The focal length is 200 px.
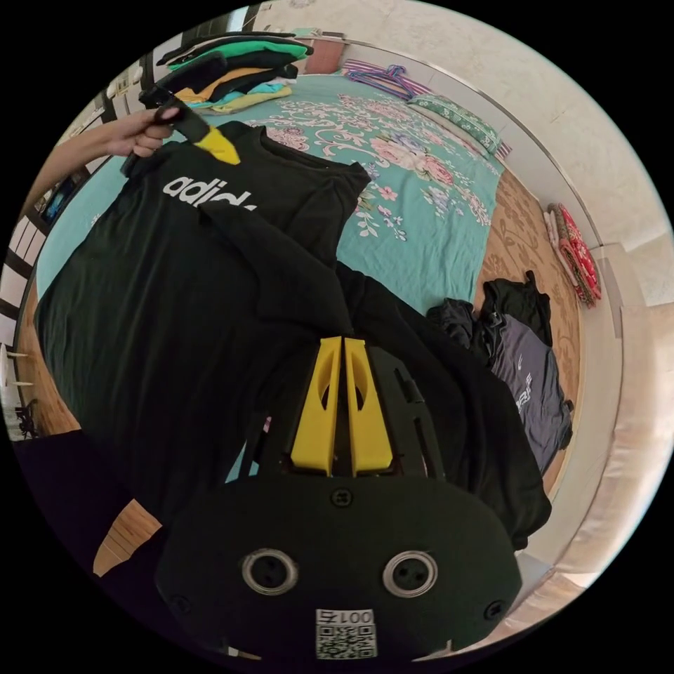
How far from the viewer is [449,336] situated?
275 mm

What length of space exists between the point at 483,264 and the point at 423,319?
30.7 centimetres

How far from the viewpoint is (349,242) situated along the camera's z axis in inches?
11.57

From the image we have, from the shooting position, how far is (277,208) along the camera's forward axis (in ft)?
0.859

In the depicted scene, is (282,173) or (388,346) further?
(282,173)

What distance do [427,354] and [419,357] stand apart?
0.013 metres

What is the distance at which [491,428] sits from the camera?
10.08 inches

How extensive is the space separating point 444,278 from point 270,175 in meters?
0.377

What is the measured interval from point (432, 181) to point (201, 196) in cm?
54.5

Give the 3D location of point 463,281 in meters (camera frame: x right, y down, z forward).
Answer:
(0.257, -0.126, 0.349)

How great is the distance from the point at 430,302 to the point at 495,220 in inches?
20.29

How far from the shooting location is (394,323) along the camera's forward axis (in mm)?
213

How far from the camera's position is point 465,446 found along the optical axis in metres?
0.244

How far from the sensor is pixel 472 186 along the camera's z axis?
440 millimetres

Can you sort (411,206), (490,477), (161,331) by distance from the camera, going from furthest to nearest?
1. (411,206)
2. (490,477)
3. (161,331)

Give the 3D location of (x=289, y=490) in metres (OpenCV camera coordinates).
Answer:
(-0.014, 0.042, 0.045)

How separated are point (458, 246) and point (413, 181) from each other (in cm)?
19.9

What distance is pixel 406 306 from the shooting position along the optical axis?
0.869ft

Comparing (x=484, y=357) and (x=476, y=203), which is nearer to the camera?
(x=484, y=357)

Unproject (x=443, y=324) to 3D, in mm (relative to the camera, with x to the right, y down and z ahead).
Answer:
(167, -28, 288)

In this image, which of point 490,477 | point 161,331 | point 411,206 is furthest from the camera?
point 411,206

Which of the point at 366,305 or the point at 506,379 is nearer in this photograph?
the point at 366,305

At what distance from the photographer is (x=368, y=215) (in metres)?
0.312
